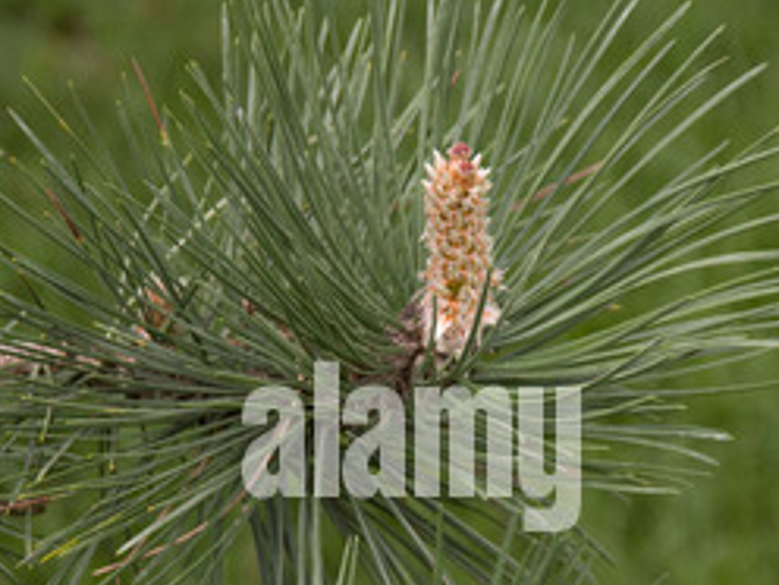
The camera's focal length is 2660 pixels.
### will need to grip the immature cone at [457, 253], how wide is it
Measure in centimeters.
1.9 cm

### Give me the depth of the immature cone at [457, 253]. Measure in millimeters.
794 mm

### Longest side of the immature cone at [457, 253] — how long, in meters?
0.063 m

